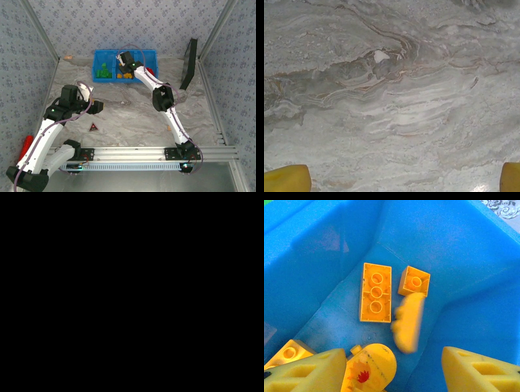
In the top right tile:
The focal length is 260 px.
(1) please estimate depth for the point at (464, 148)
A. 0.67 meters
B. 2.56 meters
C. 0.35 meters
D. 1.31 meters
Solution: C
(2) please estimate depth for the point at (473, 72)
A. 0.39 meters
B. 0.18 meters
C. 0.09 meters
D. 0.82 meters
Solution: A
(3) please estimate depth for the point at (287, 26)
A. 0.33 meters
B. 0.68 meters
C. 0.16 meters
D. 0.07 meters
Solution: A
(4) please estimate depth for the point at (269, 131)
A. 1.03 meters
B. 0.67 meters
C. 0.29 meters
D. 0.44 meters
Solution: C
